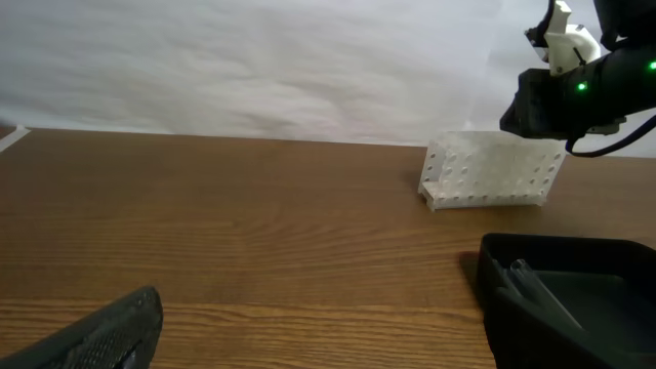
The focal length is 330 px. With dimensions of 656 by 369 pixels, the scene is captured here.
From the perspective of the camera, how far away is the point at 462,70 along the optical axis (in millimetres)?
569

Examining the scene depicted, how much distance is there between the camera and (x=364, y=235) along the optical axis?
0.403 meters

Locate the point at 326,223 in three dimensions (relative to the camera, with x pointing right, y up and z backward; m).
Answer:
(0.006, -0.048, -0.420)

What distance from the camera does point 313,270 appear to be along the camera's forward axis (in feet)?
1.149

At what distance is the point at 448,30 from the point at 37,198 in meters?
0.650

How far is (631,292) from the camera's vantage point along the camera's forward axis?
34.1 centimetres

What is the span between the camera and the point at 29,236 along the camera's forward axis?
14.63 inches

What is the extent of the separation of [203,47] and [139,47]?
4.29 inches

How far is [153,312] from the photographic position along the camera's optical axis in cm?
9.5

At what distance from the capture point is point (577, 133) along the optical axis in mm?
317

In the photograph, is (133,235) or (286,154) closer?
(133,235)

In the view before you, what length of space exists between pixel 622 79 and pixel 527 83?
7.8 centimetres

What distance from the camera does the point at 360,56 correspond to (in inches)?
21.98

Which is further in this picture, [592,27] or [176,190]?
[592,27]

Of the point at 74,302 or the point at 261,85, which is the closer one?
the point at 74,302

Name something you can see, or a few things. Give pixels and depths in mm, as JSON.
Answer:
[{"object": "white backdrop", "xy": [256, 62], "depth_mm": 565}, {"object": "rack", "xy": [495, 175], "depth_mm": 447}]

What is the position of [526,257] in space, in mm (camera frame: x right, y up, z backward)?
(218, -77, -352)

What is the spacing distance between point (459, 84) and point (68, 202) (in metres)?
0.626
